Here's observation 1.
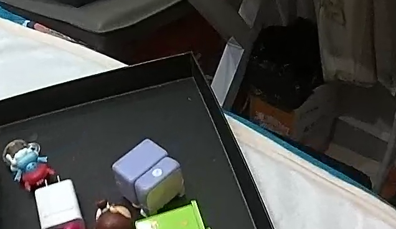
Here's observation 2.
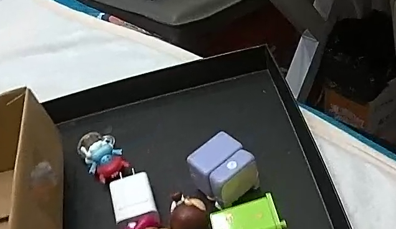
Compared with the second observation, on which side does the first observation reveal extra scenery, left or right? right
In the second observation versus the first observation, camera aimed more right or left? left
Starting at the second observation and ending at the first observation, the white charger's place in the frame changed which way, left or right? left
